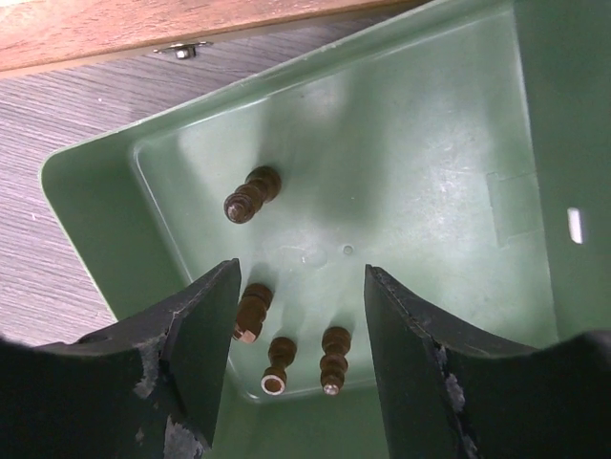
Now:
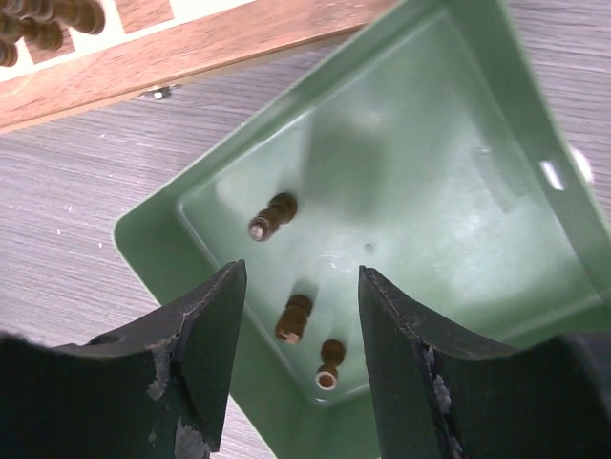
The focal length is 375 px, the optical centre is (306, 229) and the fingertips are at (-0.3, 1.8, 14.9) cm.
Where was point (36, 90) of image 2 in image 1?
[15, 31]
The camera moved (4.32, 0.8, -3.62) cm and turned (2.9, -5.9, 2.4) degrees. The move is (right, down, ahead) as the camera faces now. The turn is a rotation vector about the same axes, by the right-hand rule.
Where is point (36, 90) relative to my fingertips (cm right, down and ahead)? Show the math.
In image 1: (15, 31)
Lens distortion: small
Corrected for the turn = (15, 31) rotated by (-2.9, 5.9, -2.4) degrees = (71, 78)
Shift in x = 71 - 36 = 35 px
Pixels from centre = 71 - 306 = -235 px
Depth = (focal length * move right - pixels from centre * move ahead) / shift = (375 * 4.32 - (-235) * (-3.62)) / 35 = (1620 - 850.7) / 35 = 769.3 / 35 = 22.0 cm
Right of the camera: about -16.1 cm
Down from the camera: about -8.2 cm
Offset = (right, down, depth) - fingertips = (-16.1, -8.2, 22.0) - (-0.3, 1.8, 14.9) = (-15.8, -10.0, 7.1) cm
Between the fingers? no
